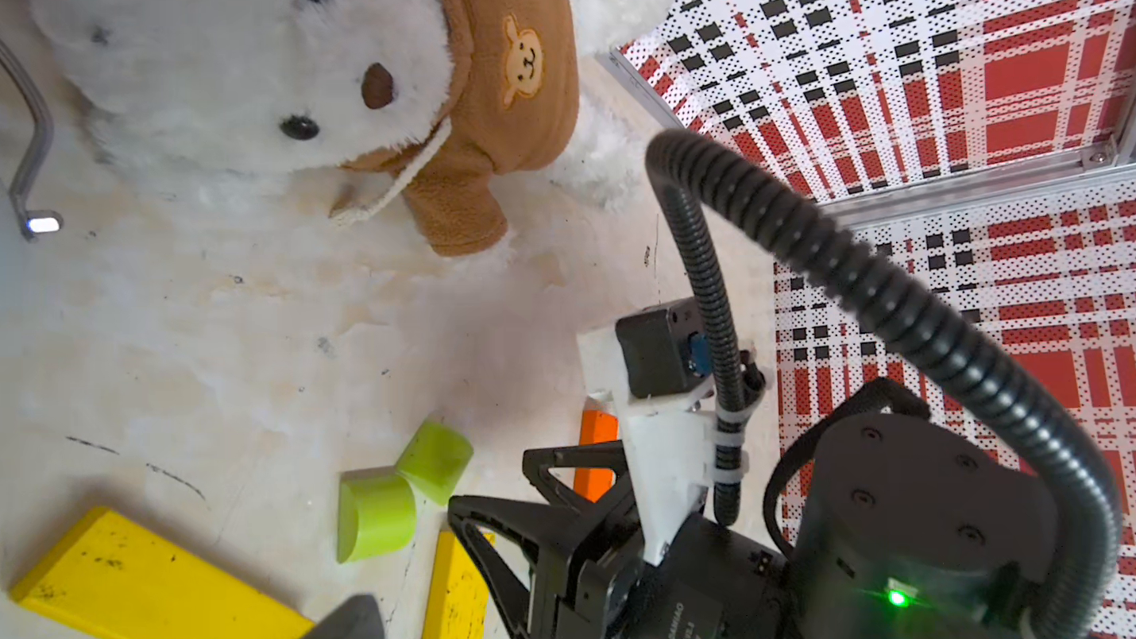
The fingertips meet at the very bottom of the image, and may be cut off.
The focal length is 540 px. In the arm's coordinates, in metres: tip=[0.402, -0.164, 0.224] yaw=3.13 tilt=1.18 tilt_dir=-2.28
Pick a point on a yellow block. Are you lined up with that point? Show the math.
Yellow block: at (127, 588)
Where the gripper would land if lowered vertically: (193, 566)
Gap right in the picture ~ -0.017 m
Gap up in the picture ~ -0.005 m
Picture right, in the arm's axes = (cos(yaw), sin(yaw)) = (cos(3.13), sin(3.13)) = (-1.000, 0.012)
Picture up, in the arm's axes = (-sin(yaw), cos(yaw)) = (-0.012, -1.000)
Move = gap right * picture right + gap up * picture up = -0.017 * (-1.000, 0.012) + (-0.005) * (-0.012, -1.000) = (0.017, 0.005) m
Goal = tip + move = (0.402, -0.164) + (0.017, 0.005) = (0.419, -0.159) m
Length of the move = sqrt(0.017**2 + 0.005**2) = 0.018 m
Lined up (within 0.02 m)? 0.018 < 0.02, so yes
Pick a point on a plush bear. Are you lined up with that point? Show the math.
Plush bear: at (286, 15)
Where the gripper would land if lowered vertically: (193, 566)
Gap right in the picture ~ -0.037 m (measured in the arm's xy plane; from this camera angle, the point appears right of the landing spot)
Gap up in the picture ~ 0.159 m
Picture right, in the arm's axes = (cos(yaw), sin(yaw)) = (cos(3.13), sin(3.13)) = (-1.000, 0.012)
Picture up, in the arm's axes = (-sin(yaw), cos(yaw)) = (-0.012, -1.000)
Move = gap right * picture right + gap up * picture up = -0.037 * (-1.000, 0.012) + 0.159 * (-0.012, -1.000) = (0.035, -0.159) m
Goal = tip + move = (0.402, -0.164) + (0.035, -0.159) = (0.437, -0.323) m
Length of the move = sqrt(0.035**2 + (-0.159)**2) = 0.163 m
Lined up (within 0.02 m)? 0.163 >= 0.02, so no
